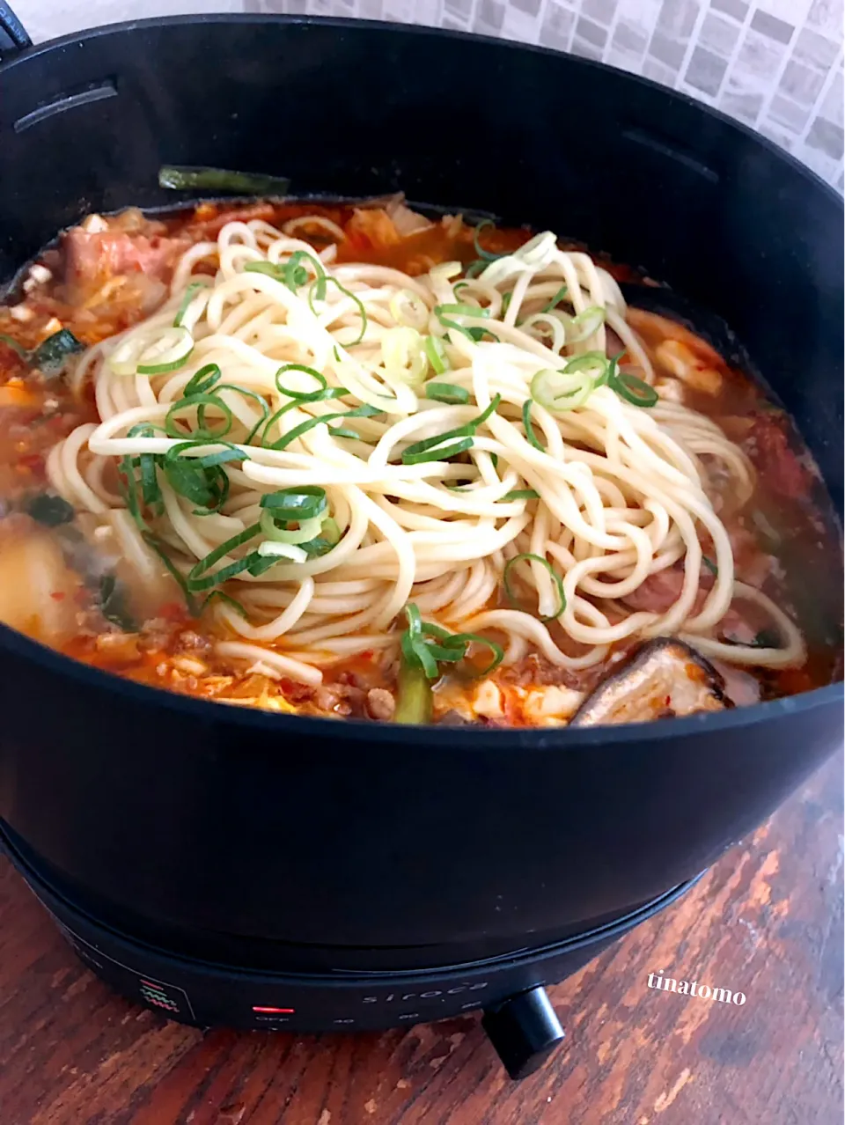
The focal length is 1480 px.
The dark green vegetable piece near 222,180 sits 41.9 centimetres from the camera.
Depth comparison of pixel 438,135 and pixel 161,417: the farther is pixel 438,135.
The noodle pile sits 34.5 centimetres from the camera.
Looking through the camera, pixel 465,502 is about 34.5 centimetres away.
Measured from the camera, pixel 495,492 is 34.7 centimetres away.
